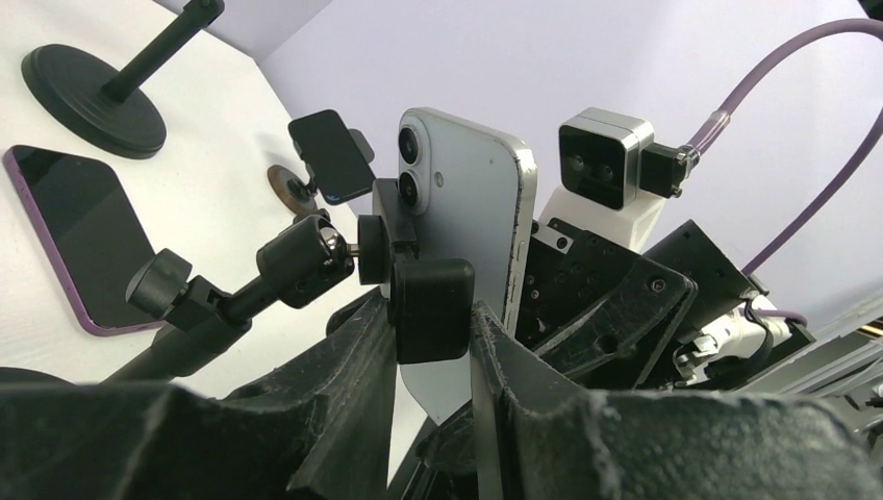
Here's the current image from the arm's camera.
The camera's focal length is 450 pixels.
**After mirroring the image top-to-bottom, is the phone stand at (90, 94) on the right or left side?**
left

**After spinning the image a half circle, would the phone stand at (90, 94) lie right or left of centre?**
right

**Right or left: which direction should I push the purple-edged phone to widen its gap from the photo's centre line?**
left

